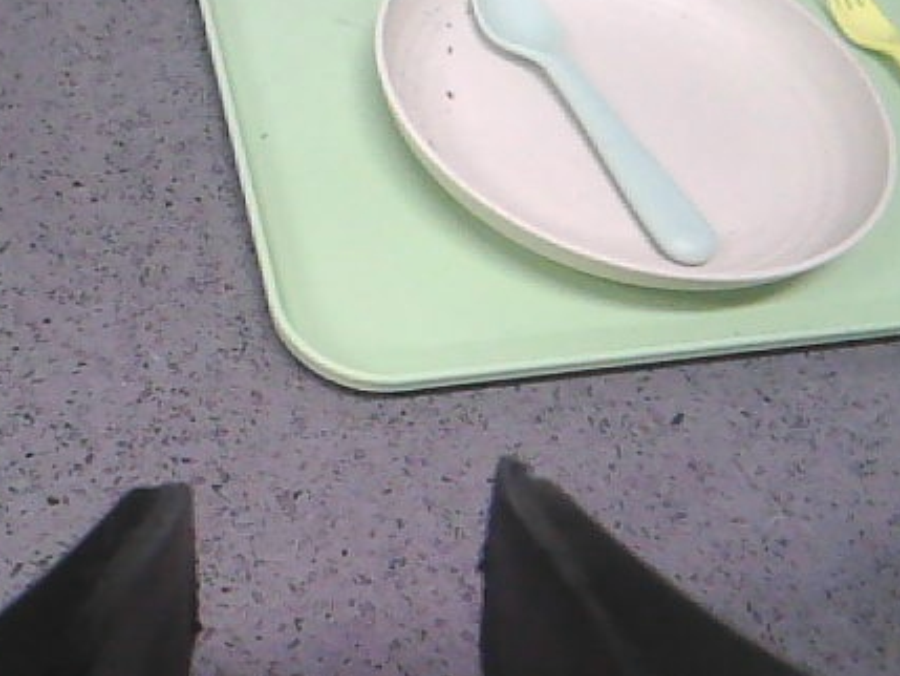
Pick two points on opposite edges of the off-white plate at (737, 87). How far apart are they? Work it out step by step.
Actual span: about 19.4 cm
Opposite edges: (379, 21), (891, 191)
Apparent span = sqrt((891 - 379)^2 + (191 - 21)^2) = 539 px
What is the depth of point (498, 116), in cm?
39.9
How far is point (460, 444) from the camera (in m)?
0.314
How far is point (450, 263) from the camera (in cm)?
35.4
